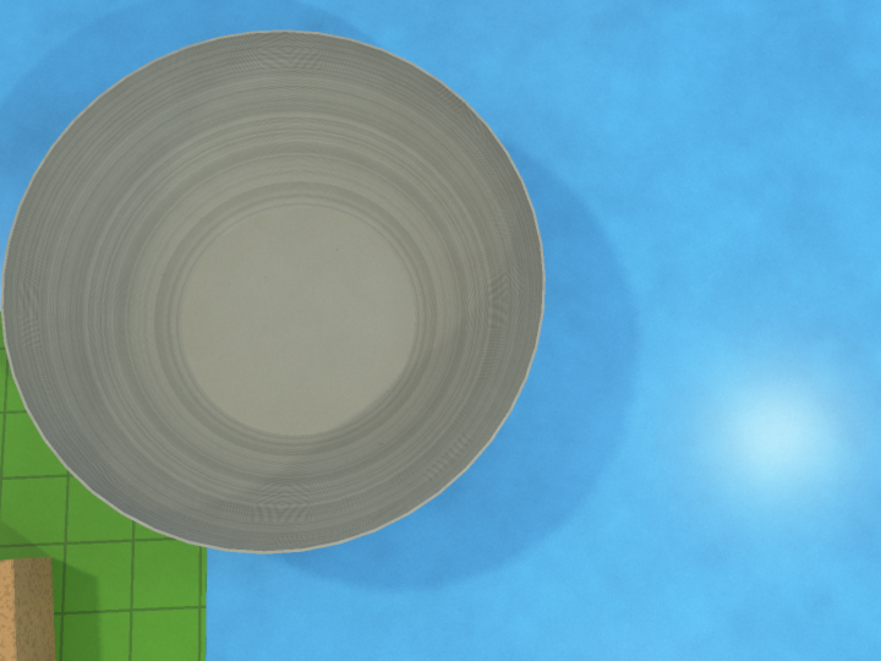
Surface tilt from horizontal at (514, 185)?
about 79°

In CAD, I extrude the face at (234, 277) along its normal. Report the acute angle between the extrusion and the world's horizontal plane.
about 90°

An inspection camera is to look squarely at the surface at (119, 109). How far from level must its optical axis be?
about 16°

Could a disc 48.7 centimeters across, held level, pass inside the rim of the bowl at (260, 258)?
no

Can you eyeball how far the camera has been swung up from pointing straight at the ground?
about 13°

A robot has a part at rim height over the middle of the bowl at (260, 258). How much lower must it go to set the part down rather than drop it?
about 8.6 centimeters

